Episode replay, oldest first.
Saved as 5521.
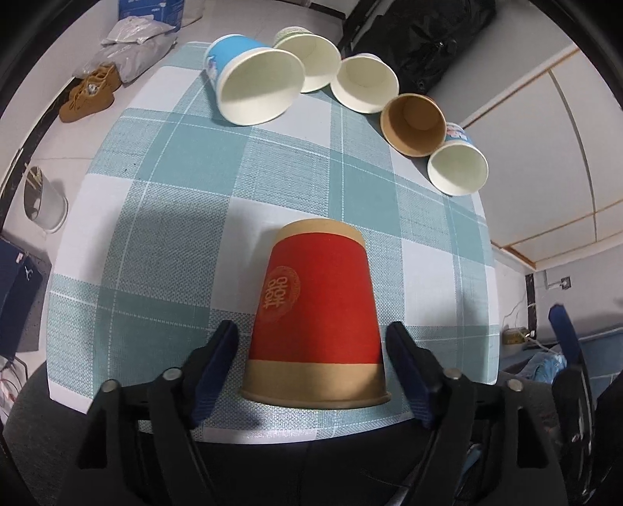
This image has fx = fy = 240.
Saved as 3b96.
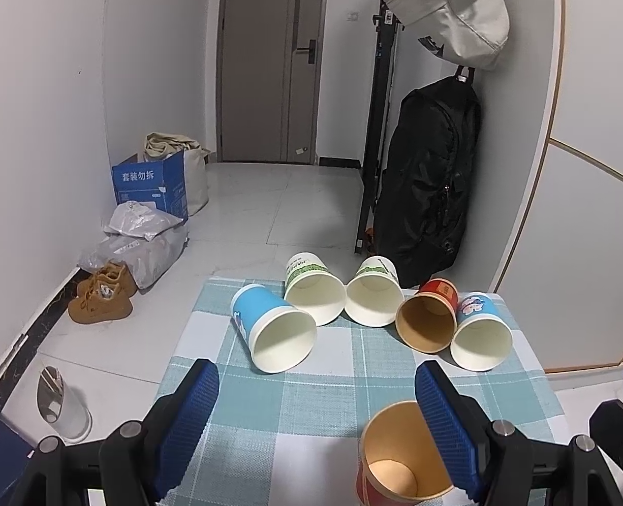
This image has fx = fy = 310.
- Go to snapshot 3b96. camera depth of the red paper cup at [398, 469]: 20 cm
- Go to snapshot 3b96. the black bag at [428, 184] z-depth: 57 cm
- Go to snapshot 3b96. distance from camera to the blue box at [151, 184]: 123 cm
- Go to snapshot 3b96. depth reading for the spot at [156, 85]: 145 cm
